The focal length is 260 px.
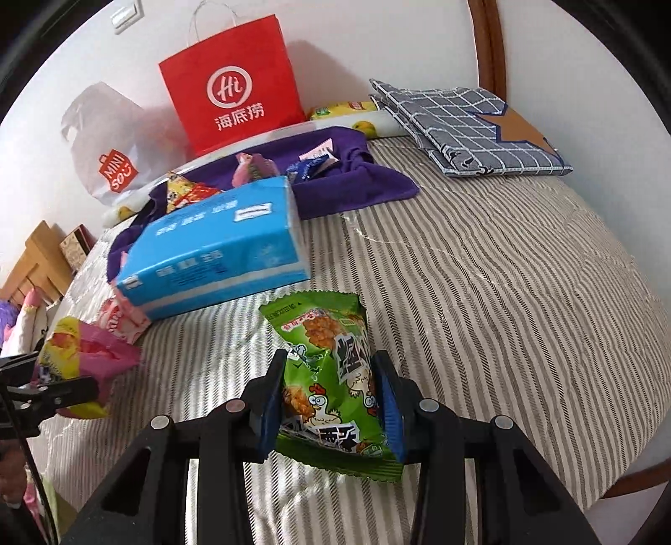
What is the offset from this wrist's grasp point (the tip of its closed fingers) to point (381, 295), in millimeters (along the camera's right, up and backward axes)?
(33, 34, -44)

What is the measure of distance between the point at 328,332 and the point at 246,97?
1.511ft

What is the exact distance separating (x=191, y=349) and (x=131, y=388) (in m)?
0.072

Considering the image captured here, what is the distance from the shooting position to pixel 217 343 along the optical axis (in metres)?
0.171

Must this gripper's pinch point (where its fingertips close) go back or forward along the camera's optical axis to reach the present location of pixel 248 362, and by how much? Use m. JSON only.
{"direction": "forward", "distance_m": 0.028}

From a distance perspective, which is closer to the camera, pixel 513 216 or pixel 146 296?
pixel 146 296

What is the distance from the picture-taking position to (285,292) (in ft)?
0.622

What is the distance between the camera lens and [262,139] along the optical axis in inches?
14.35

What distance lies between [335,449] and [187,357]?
0.453 feet

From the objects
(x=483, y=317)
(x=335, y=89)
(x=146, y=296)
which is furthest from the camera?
(x=335, y=89)

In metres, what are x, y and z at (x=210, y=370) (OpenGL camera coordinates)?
(-0.082, -0.054, -0.157)

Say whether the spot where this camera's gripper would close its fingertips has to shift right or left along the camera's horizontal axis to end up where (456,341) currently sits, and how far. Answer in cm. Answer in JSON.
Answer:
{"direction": "right", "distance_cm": 7.4}

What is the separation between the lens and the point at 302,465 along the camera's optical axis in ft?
0.365

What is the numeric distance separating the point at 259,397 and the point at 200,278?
0.405 feet

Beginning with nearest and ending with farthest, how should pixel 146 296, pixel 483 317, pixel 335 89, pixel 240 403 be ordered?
1. pixel 240 403
2. pixel 483 317
3. pixel 146 296
4. pixel 335 89

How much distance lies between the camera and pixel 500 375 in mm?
120

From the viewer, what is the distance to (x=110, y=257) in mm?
240

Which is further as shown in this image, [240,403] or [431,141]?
[431,141]

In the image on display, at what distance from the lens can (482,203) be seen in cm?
22.5

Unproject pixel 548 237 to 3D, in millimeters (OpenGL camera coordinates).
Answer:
(210, 52, -180)

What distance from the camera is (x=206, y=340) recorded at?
175 millimetres

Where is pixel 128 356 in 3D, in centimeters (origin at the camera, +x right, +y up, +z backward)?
(-16.1, -5.1, -15.4)

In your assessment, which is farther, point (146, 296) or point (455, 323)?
point (146, 296)

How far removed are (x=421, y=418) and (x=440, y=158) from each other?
0.313 meters

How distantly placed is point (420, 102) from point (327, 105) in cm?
20.5

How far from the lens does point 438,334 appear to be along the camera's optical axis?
0.146 metres

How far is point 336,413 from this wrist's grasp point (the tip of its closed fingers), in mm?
48
